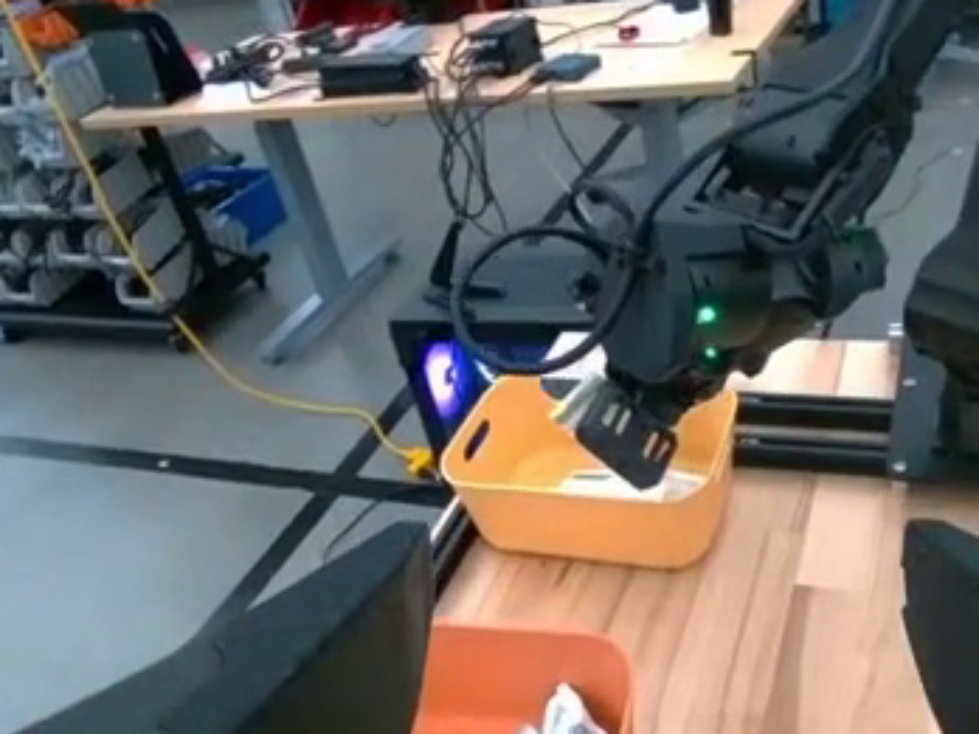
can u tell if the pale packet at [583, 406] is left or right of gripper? Looks like left.
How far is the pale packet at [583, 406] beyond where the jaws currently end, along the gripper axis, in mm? Approx. 392 mm.
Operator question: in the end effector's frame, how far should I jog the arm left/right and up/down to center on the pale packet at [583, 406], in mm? It's 17 mm to the left and 120 mm down in the gripper's frame.
